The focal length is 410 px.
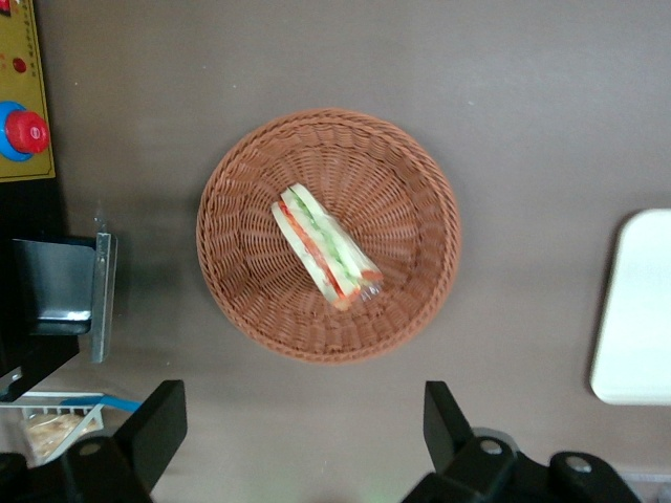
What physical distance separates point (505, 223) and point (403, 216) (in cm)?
12.9

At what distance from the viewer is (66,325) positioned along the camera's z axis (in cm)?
46.9

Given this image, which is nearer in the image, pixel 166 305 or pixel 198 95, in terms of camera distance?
pixel 198 95

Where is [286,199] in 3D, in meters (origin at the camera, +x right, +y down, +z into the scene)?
(-0.058, -0.064, 0.455)

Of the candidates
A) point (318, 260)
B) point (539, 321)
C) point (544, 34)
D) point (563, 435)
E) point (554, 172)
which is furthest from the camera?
point (563, 435)

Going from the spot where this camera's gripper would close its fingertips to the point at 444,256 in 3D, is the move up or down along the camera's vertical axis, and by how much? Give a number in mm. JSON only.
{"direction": "up", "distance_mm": 53}

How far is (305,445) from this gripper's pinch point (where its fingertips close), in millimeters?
497

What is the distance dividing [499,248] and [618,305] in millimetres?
174

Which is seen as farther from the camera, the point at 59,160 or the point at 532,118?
the point at 59,160

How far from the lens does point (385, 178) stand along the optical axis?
1.541ft

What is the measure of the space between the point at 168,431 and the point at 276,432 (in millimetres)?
507

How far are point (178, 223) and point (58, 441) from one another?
1.152 feet

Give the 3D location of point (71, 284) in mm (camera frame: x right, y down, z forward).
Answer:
(-302, 31, 458)

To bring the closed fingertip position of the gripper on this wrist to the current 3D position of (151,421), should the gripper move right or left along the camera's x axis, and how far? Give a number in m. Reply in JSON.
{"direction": "left", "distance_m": 0.044}

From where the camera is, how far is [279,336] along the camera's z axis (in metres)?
0.50

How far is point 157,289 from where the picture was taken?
1.758ft

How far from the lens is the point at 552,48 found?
438 mm

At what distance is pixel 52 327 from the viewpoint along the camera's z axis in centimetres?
46.3

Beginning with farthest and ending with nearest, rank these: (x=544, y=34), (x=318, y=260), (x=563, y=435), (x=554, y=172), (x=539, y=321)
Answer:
(x=563, y=435) > (x=539, y=321) > (x=554, y=172) > (x=544, y=34) > (x=318, y=260)

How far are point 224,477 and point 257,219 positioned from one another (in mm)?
417

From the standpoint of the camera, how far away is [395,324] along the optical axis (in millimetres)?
493

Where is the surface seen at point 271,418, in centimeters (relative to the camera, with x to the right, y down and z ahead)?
(-9.8, 23.6, 59.1)

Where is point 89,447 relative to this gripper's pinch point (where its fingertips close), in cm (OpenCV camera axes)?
(-5.2, -0.3, -6.0)

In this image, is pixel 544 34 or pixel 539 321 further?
pixel 539 321

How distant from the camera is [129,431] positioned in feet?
0.37

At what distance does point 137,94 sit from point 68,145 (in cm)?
10.8

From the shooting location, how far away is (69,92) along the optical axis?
18.36 inches
